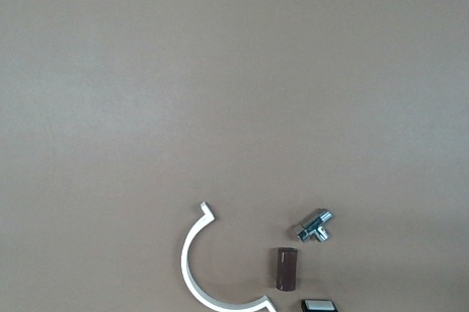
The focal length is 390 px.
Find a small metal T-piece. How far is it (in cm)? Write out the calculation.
Location: (311, 227)
Opposite edges: (301, 240), (333, 215)
Apparent size = √((333 − 301)² + (240 − 215)²) = 41 px
Real size ≈ 6.0 cm
Distance = focal length × real size / apparent size = 390 × 6.0 / 41 = 57.1 cm
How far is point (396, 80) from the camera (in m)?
0.57
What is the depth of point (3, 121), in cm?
58.0
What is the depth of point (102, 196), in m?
0.59
